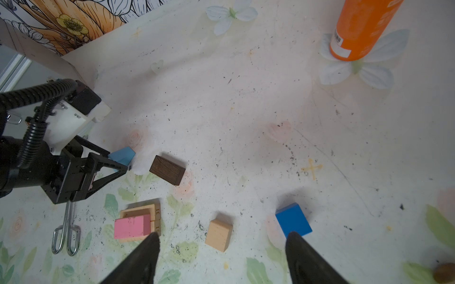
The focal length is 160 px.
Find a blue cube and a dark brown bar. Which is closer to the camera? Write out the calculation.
Blue cube: at (291, 218), depth: about 18.5 cm
Dark brown bar: at (165, 169), depth: about 27.2 cm
Comparison: 18.5 < 27.2
Answer: blue cube
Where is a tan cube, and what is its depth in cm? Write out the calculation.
Location: (220, 230)
Edges: (207, 232), (229, 238)
Apparent size = sqrt((229 - 207)^2 + (238 - 232)^2) = 23 px
True size: about 3.1 cm
Depth = focal length * true size / apparent size = 160 * 3.1 / 23 = 21.6 cm
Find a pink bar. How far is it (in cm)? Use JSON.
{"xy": [130, 227], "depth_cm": 25.2}
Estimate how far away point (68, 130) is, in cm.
21.1
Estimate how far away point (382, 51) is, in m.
0.218
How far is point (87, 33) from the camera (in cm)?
46.3
